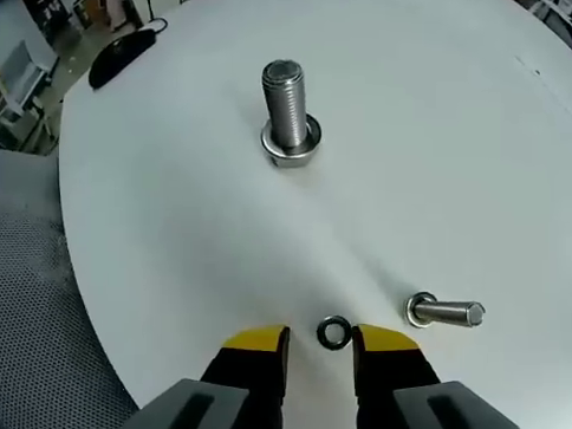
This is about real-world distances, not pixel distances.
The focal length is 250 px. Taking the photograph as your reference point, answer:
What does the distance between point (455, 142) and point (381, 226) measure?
0.094 metres

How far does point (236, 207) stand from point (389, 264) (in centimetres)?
9.6

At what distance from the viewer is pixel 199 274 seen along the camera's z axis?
0.142m

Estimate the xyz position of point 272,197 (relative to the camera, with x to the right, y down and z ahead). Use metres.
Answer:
(-0.008, -0.010, 0.152)

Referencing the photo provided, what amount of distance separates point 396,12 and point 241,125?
0.860 ft

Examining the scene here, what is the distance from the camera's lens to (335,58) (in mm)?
189

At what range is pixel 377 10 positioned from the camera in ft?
0.725

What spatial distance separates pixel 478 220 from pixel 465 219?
12 mm

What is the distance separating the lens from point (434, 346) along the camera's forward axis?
111mm

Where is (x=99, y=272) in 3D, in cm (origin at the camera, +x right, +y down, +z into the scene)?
(-14.7, 4.4, 15.1)

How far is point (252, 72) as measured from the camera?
7.57 inches

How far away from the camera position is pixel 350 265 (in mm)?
133

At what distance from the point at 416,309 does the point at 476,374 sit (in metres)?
0.075

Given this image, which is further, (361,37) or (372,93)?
(361,37)

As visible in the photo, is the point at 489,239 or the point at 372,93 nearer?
the point at 489,239

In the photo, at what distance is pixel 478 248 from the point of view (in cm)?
12.5

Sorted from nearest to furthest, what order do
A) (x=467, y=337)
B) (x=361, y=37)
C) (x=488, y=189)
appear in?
(x=467, y=337) < (x=488, y=189) < (x=361, y=37)

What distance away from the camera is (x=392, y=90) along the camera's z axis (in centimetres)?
17.1

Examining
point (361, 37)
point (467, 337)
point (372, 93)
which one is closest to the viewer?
point (467, 337)

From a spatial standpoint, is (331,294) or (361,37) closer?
(331,294)

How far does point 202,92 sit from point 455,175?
212 mm

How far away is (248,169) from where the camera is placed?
16.0 centimetres

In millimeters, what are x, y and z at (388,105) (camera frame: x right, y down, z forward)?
(76, -83, 165)
